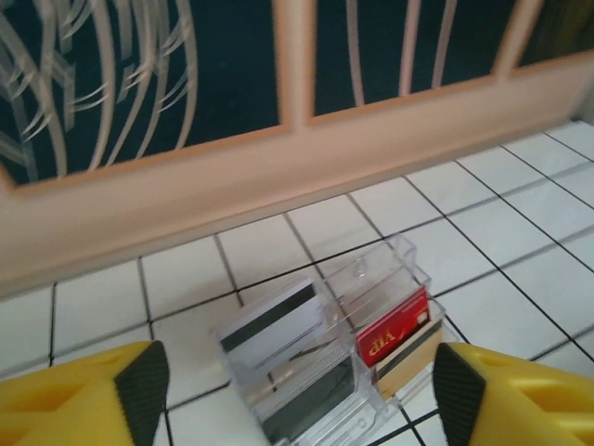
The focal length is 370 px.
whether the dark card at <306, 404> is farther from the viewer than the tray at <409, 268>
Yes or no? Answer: no
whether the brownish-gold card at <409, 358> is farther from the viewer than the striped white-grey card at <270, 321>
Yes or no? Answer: yes
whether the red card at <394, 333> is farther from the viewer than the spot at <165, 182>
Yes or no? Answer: no
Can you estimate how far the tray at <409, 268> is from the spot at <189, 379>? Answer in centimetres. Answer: Straight line: 27 cm.
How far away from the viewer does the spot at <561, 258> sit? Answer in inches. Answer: The depth is 18 in.
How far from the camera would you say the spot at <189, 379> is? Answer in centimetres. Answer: It's about 35 cm away.
